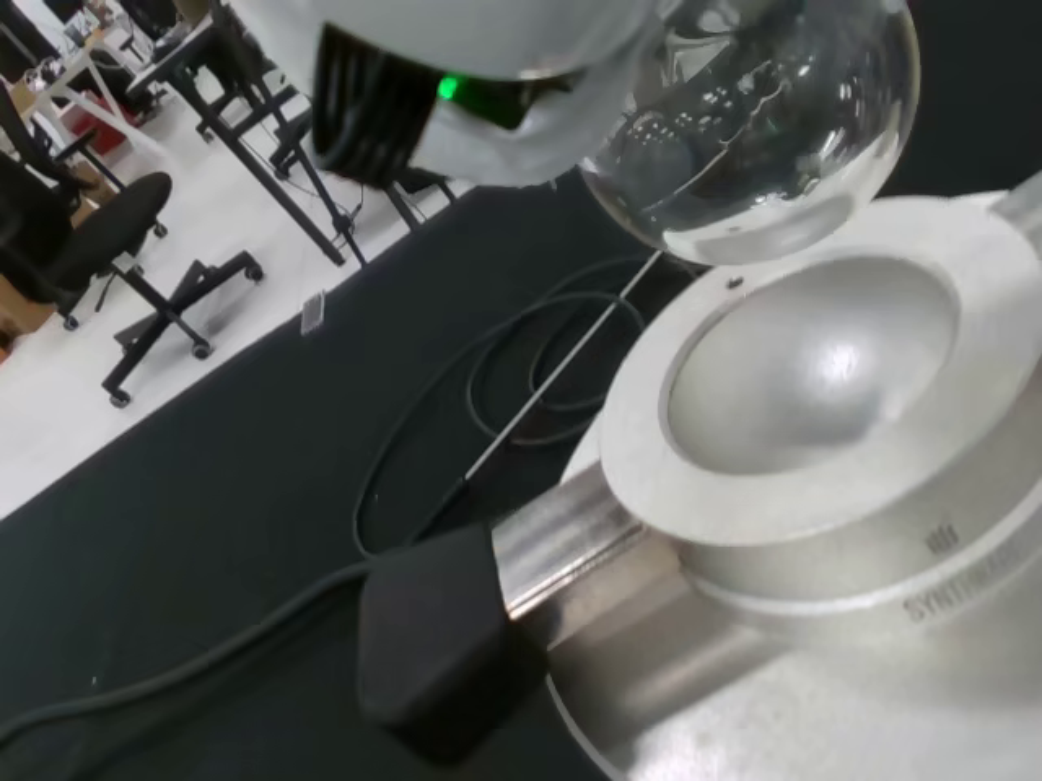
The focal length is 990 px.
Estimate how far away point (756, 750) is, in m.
0.154
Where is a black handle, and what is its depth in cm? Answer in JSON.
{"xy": [442, 643], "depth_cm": 17.7}
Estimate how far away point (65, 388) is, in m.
3.773
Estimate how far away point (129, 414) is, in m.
3.153
